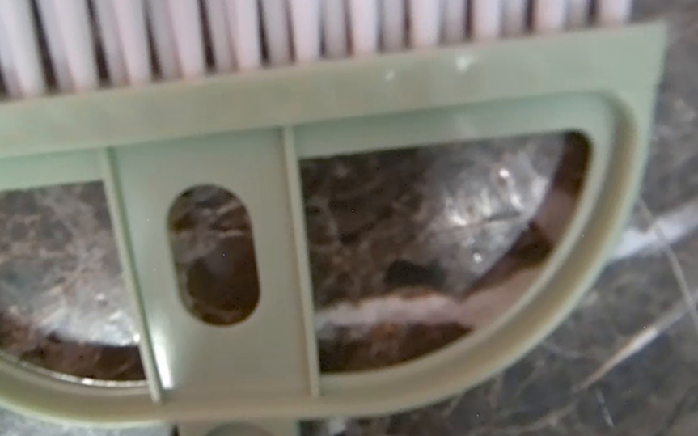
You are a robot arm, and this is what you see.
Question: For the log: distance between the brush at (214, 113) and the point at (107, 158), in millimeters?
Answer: 16 mm

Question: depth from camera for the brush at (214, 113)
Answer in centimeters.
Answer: 6.3 cm

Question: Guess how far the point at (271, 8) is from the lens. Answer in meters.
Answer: 0.062 m

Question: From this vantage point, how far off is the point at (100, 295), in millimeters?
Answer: 81 mm

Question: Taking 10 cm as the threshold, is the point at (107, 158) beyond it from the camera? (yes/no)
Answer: no

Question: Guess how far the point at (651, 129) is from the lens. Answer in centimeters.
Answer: 7.1 cm

